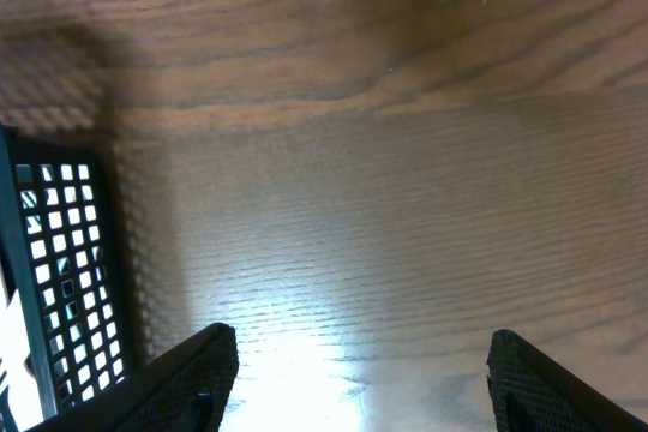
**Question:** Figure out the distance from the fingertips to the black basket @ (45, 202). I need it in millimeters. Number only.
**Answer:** 190

